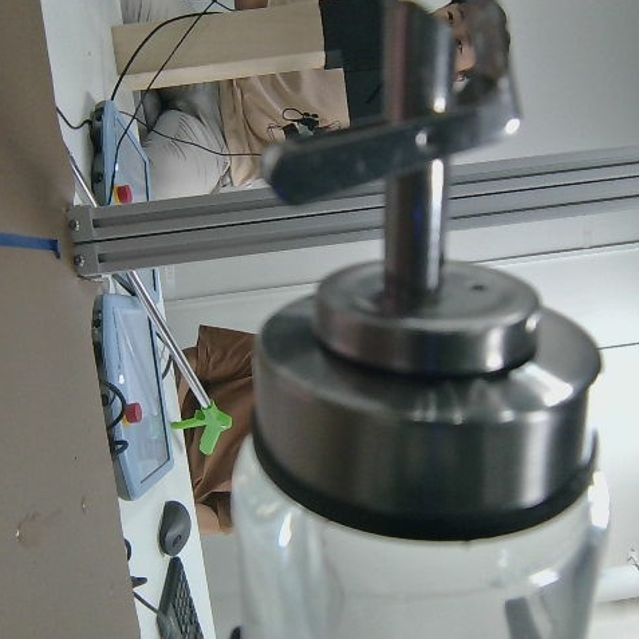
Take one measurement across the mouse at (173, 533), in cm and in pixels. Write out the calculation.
Physical span ≈ 9.0 cm
Edge pixels: (169, 555), (180, 502)
Span in the image = √((180 − 169)² + (555 − 502)²) = 54 px
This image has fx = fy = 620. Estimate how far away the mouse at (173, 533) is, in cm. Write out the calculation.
Distance = focal length × physical span ÷ span in the image = 620 × 9.0 ÷ 54 = 103.3 cm
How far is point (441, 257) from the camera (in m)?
0.195
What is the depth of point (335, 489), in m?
0.175
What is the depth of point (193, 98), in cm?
154.5
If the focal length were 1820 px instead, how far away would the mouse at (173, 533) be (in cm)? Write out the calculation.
Distance = focal length × physical span ÷ span in the image = 1820 × 9.0 ÷ 54 = 303.3 cm
